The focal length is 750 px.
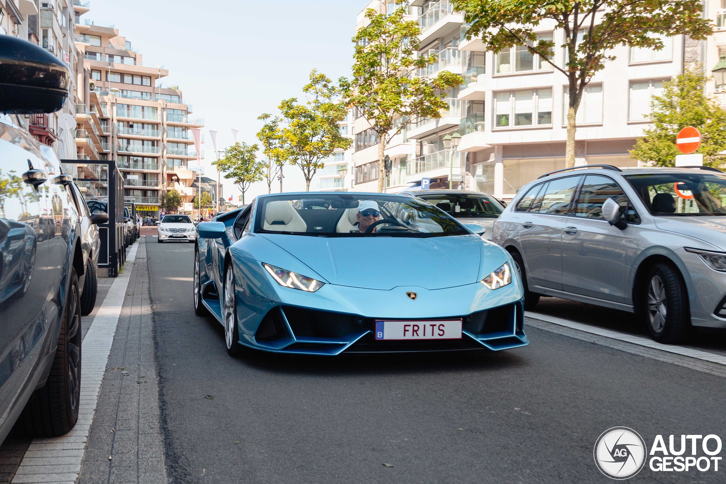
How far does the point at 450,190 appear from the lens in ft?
42.7

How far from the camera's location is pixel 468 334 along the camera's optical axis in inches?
190

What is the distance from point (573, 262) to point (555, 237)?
0.43 metres

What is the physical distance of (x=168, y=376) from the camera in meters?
5.03

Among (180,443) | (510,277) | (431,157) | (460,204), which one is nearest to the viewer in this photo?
(180,443)

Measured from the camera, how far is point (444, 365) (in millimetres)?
5168

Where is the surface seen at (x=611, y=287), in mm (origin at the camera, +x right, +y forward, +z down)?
(2305, 6961, 421)

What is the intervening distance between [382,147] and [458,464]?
30.2m

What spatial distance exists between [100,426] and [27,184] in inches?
65.2

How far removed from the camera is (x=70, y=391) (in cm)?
349

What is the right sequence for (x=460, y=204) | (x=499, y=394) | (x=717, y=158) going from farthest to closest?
(x=717, y=158) → (x=460, y=204) → (x=499, y=394)

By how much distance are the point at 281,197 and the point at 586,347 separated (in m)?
2.80

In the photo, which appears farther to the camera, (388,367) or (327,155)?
(327,155)

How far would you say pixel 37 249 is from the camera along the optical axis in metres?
2.57

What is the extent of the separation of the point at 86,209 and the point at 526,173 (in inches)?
1250

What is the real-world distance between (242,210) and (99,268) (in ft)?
24.8

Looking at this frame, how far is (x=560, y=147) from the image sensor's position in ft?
126

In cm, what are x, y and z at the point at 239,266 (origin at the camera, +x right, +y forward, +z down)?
(-89, 539, 18)

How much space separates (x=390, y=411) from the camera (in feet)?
13.3

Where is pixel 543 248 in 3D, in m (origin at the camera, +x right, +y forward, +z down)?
(1.95, 8.09, 0.07)

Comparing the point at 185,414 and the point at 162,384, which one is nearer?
the point at 185,414

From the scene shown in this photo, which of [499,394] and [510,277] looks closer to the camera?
[499,394]

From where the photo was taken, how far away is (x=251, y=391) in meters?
4.52
